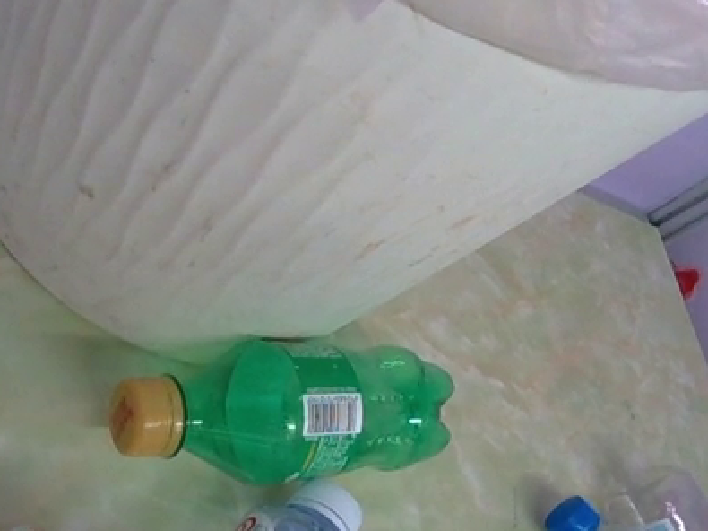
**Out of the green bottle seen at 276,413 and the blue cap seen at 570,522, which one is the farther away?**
the blue cap

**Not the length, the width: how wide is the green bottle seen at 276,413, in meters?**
about 0.057 m

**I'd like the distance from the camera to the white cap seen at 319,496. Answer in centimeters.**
about 29.4 cm

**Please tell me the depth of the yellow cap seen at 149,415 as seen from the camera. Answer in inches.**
about 10.1 in

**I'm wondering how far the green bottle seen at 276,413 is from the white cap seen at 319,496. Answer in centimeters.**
about 4.2 cm

